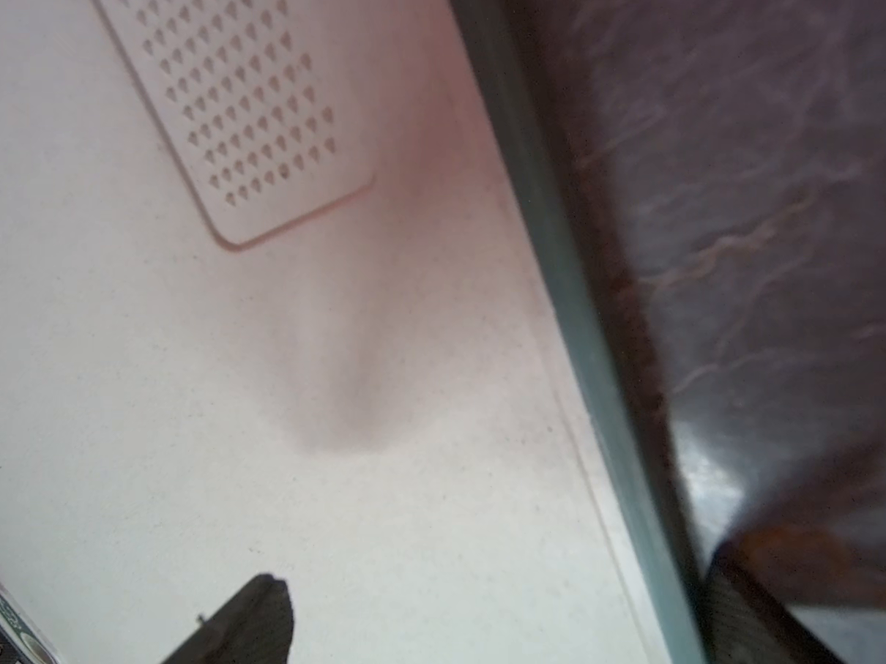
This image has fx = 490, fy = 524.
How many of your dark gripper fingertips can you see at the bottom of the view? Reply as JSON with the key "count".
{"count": 2}

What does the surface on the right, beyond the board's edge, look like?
Dark and shiny with pale, marble-like veins

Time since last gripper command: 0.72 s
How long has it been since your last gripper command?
It has been 0.72 s since my last gripper command.

Depth reading at the board at (99, 347) (mm)?
approx. 124 mm

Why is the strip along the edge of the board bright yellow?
The strip along the board's edge is grey-green, not bright yellow.

What two moves in the plane at right angles to the fingers would put the TCP in line with the board at (99, 347) (mm)?
100 mm to the left; 28 mm up

